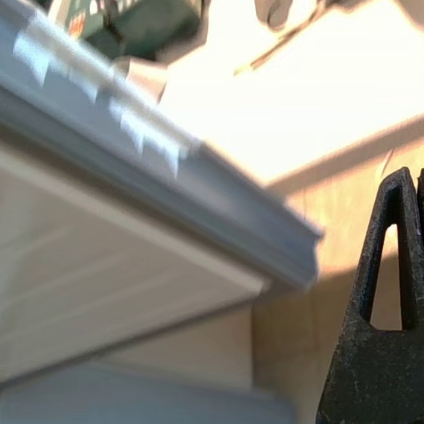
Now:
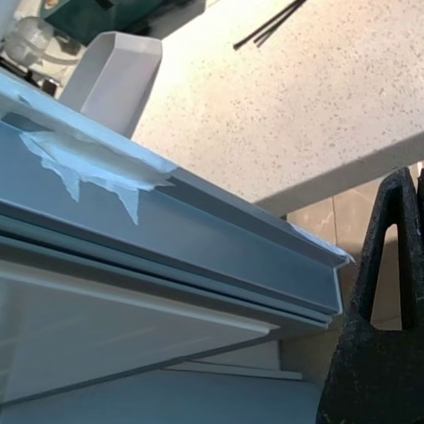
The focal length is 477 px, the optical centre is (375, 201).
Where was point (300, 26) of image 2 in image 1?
[289, 56]
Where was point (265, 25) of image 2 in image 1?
[259, 55]
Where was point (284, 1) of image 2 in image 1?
[275, 34]
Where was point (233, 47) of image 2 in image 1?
[233, 70]
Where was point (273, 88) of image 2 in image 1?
[265, 104]
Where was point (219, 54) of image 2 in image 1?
[220, 76]
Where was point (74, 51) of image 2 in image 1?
hidden
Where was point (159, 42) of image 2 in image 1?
[164, 70]
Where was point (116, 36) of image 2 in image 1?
[131, 60]
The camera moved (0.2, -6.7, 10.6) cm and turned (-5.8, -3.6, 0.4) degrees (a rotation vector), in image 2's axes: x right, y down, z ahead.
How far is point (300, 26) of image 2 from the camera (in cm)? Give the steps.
In image 1: (289, 56)
Lens distortion: small
Corrected for the turn = (289, 56) rotated by (5.8, 3.6, -0.4) degrees = (316, 4)
Disparity in y = 4 - 26 = -22 px
Pixels from centre = 4 - 201 = -197 px
Depth = (focal length * move down - pixels from centre * move ahead) / disparity = (477 * (-6.7) - (-197) * 10.6) / (-22) = (-3195.9 - (-2088.2)) / (-22) = -1107.7 / (-22) = 50.4 cm
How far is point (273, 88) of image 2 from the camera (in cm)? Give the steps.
In image 1: (265, 104)
Lens distortion: small
Corrected for the turn = (265, 104) rotated by (5.8, 3.6, -0.4) degrees = (293, 55)
Disparity in y = 55 - 88 = -33 px
Pixels from centre = 55 - 201 = -146 px
Depth = (focal length * move down - pixels from centre * move ahead) / disparity = (477 * (-6.7) - (-146) * 10.6) / (-33) = (-3195.9 - (-1547.6)) / (-33) = -1648.3 / (-33) = 49.9 cm
